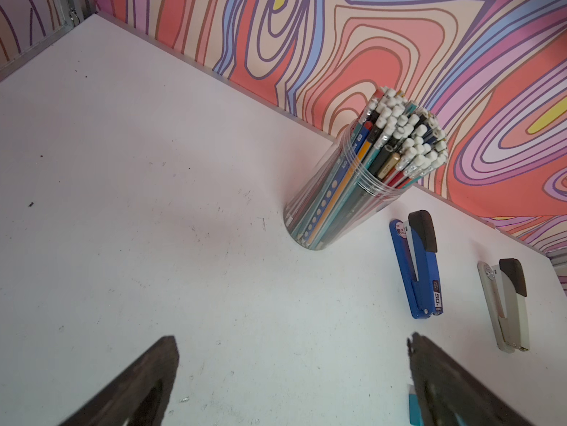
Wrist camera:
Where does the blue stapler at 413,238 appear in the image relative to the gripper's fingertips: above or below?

above

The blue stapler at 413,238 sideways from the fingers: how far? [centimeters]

right: 19.1

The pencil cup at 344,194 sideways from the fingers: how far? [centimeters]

right: 5.3

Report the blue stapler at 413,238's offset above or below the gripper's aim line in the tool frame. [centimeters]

down: 11.5

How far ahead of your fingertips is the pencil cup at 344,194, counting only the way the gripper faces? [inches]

6.3

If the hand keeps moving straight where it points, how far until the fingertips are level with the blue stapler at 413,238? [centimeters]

25.8

